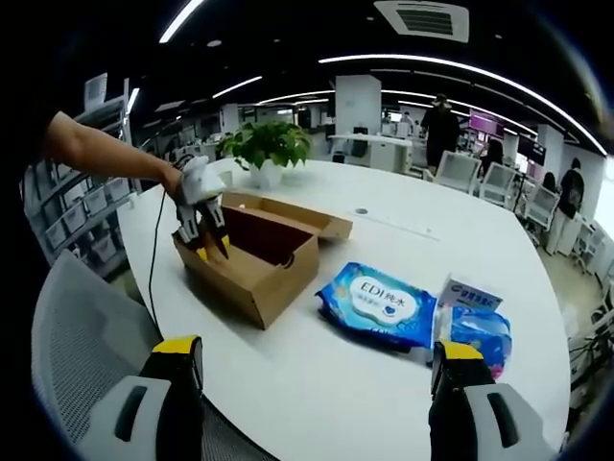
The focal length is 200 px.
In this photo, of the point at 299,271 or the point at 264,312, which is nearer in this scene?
the point at 264,312

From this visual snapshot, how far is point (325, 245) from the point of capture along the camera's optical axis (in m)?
0.468

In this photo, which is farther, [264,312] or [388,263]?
[388,263]

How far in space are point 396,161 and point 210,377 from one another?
3.438 meters

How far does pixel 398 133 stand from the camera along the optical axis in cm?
453.8

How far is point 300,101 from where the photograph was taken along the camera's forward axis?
4.835 meters

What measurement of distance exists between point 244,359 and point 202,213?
0.916 ft

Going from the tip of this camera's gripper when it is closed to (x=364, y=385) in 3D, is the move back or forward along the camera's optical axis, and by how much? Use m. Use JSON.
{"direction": "forward", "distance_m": 0.083}

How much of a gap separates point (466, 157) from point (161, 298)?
7.498 ft

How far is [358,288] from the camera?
0.309 metres

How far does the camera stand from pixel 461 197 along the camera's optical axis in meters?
0.769

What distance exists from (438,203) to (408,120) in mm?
5480

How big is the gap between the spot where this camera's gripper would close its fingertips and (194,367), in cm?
9.0

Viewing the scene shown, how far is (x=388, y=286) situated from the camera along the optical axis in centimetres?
30.9

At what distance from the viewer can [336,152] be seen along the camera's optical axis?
4453 millimetres

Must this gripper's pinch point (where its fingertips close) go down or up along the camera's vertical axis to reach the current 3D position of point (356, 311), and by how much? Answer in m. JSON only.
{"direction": "down", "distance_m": 0.037}

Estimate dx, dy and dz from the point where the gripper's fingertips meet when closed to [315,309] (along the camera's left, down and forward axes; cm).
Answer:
(1.4, 4.8, 19.3)

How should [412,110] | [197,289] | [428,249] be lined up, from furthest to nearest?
[412,110] → [428,249] → [197,289]

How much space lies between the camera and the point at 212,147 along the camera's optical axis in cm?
486.7

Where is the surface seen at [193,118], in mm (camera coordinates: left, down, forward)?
(3665, -3791, 4327)

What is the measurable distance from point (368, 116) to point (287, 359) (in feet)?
19.490

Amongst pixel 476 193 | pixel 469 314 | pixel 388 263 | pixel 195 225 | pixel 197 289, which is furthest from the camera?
pixel 476 193

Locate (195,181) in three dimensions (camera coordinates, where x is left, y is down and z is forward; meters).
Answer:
(0.195, -0.105, 0.273)

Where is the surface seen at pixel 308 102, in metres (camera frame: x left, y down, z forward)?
(0.238, -4.180, 4.836)

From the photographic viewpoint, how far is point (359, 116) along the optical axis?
4.700 m

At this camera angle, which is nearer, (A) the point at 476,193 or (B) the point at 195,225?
(B) the point at 195,225

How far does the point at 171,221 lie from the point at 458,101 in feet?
22.081
